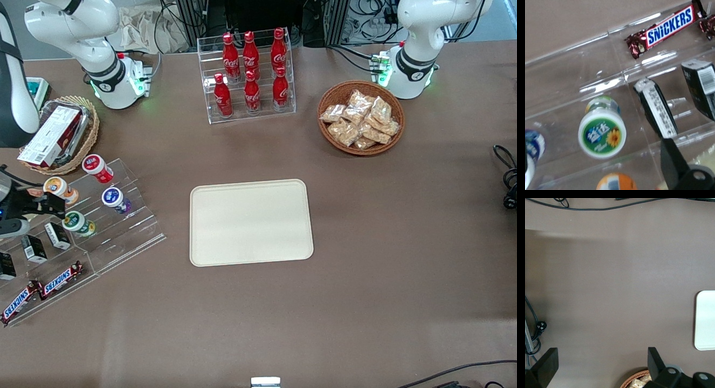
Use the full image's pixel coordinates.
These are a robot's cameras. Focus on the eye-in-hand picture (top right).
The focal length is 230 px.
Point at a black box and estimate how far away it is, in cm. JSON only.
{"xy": [656, 107], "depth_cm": 28.8}
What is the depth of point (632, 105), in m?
0.424
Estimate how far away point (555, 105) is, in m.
0.427
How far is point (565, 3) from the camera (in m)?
0.413
